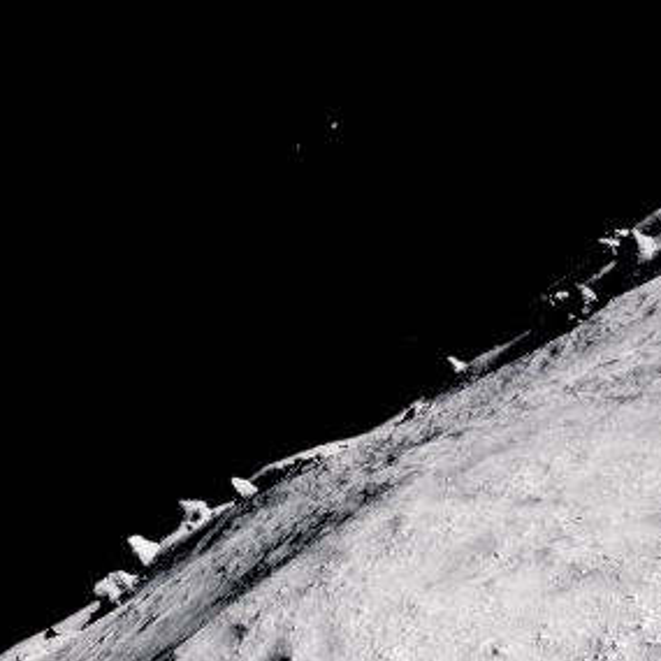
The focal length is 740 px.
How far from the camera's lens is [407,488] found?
14193 mm

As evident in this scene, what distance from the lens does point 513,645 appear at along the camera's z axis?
239 inches

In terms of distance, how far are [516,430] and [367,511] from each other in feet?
13.6

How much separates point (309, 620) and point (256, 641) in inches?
26.6

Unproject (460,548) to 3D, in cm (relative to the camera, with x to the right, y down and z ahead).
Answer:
(154, 270, 885)

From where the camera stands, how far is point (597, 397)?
49.9 feet

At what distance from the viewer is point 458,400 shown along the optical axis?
1442 inches

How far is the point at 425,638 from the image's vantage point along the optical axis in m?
6.70

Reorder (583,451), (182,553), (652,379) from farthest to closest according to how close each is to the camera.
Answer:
(182,553) > (652,379) > (583,451)

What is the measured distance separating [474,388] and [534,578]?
31.0 m

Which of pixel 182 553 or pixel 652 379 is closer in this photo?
pixel 652 379

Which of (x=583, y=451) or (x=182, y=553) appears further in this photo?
(x=182, y=553)

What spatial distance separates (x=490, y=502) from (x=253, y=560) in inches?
446

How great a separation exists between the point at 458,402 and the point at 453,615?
29173mm

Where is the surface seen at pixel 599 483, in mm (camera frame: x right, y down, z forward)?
(3297, 2000, 9453)

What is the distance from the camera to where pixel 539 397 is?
2191 cm

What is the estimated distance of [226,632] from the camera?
8680 mm

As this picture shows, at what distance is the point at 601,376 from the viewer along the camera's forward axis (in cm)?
1877

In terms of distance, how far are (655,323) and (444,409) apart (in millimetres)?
11495

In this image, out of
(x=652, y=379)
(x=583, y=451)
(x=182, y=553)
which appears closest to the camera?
(x=583, y=451)

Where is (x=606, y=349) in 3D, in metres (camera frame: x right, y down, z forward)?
(9.47, 1.00, 27.46)

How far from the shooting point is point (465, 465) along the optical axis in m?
13.8
